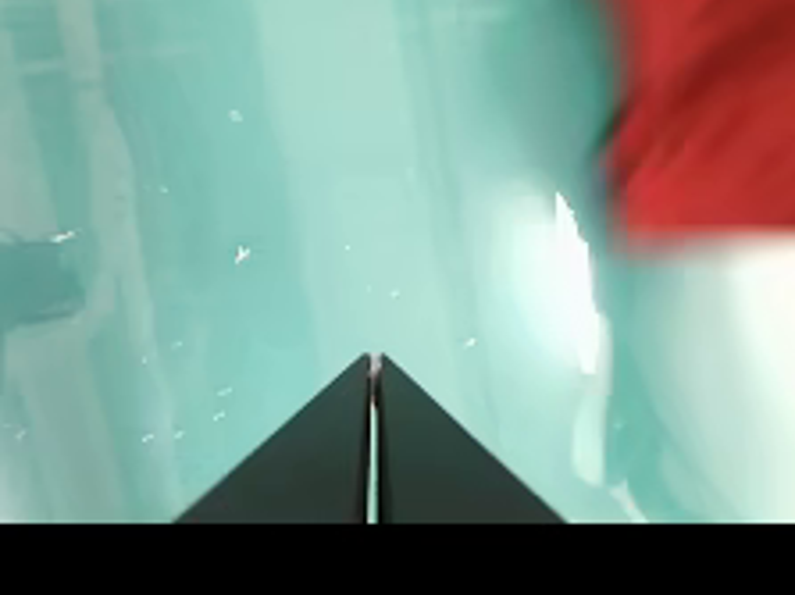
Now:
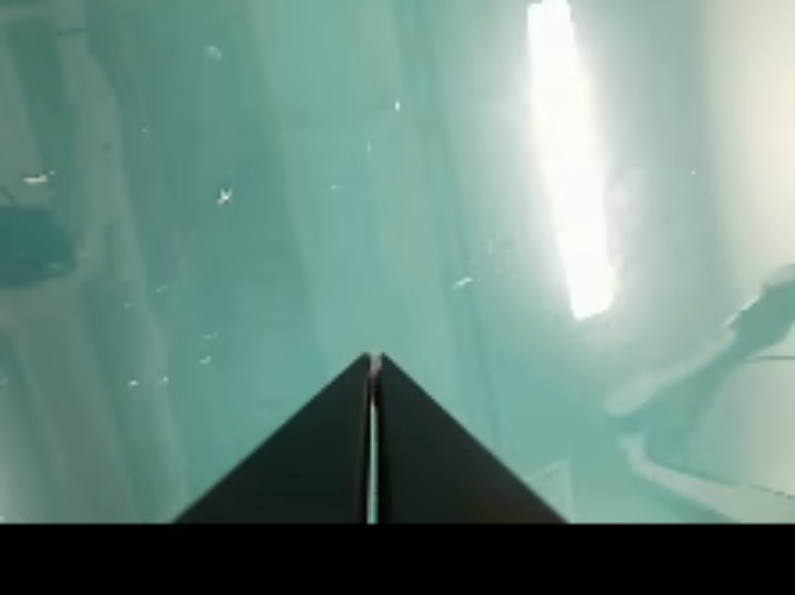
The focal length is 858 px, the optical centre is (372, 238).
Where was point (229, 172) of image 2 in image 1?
[247, 232]
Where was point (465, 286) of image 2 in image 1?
[471, 346]
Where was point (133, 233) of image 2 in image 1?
[147, 287]
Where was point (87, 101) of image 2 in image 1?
[107, 157]
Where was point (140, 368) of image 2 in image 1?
[150, 422]
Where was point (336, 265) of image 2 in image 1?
[347, 322]
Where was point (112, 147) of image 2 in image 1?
[130, 203]
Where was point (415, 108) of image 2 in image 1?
[426, 169]
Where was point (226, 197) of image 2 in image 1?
[243, 255]
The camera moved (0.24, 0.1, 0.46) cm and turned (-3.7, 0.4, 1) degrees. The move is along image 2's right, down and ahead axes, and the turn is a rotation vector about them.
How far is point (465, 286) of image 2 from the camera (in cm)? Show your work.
Match in image 1: (471, 346)
Lens distortion: small
Corrected for the turn = (471, 346) rotated by (3.7, -0.4, -1) degrees = (466, 288)
Shift in y = 288 - 286 = 2 px, too small to triangulate
Depth ≈ 43.2 cm
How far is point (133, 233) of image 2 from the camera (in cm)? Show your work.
Match in image 1: (147, 287)
Lens distortion: small
Corrected for the turn = (147, 287) rotated by (3.7, -0.4, -1) degrees = (141, 236)
Shift in x = 141 - 133 = 8 px, too small to triangulate
Depth ≈ 35.3 cm
